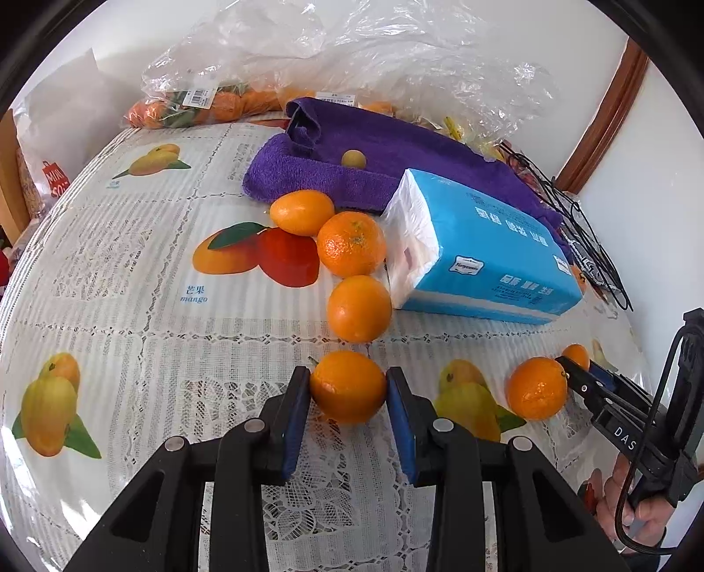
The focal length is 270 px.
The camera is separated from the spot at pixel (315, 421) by 12 cm.
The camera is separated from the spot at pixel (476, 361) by 16 cm.
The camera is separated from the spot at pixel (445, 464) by 6 cm.
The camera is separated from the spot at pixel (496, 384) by 16 cm.
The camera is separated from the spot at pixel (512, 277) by 14 cm.
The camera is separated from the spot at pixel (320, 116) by 29 cm.
